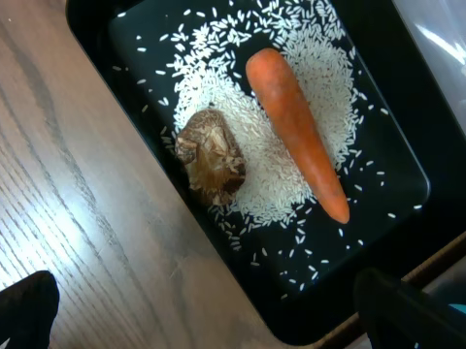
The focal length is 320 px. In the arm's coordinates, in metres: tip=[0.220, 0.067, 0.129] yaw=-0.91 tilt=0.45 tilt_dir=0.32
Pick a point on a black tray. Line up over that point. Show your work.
Black tray: pixel (425, 159)
Where the gripper would land: (176, 213)
Error right in the image ≈ 0.198 m
Error up in the image ≈ 0.043 m
Image right, in the arm's axes = (cos(yaw), sin(yaw)) = (cos(-0.91), sin(-0.91)) = (0.614, -0.790)
Image up, in the arm's axes = (-sin(yaw), cos(yaw)) = (0.790, 0.614)
Move = error right × image right + error up × image up = 0.198 × (0.614, -0.790) + 0.043 × (0.790, 0.614) = (0.156, -0.130) m
Goal = tip + move = (0.220, 0.067) + (0.156, -0.130) = (0.376, -0.063) m
Distance to move = √(0.156² + (-0.130)²) = 0.203 m
Lined up before the move (within 0.02 m)? 0.203 ≥ 0.02, so no
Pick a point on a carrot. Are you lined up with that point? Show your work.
Carrot: pixel (273, 80)
Where the gripper would land: (176, 213)
Error right in the image ≈ 0.062 m
Error up in the image ≈ 0.093 m
Image right, in the arm's axes = (cos(yaw), sin(yaw)) = (cos(-0.91), sin(-0.91)) = (0.614, -0.790)
Image up, in the arm's axes = (-sin(yaw), cos(yaw)) = (0.790, 0.614)
Move = error right × image right + error up × image up = 0.062 × (0.614, -0.790) + 0.093 × (0.790, 0.614) = (0.112, 0.008) m
Goal = tip + move = (0.220, 0.067) + (0.112, 0.008) = (0.332, 0.075) m
Distance to move = √(0.112² + 0.008²) = 0.112 m
Lined up (within 0.02 m)? 0.112 ≥ 0.02, so no
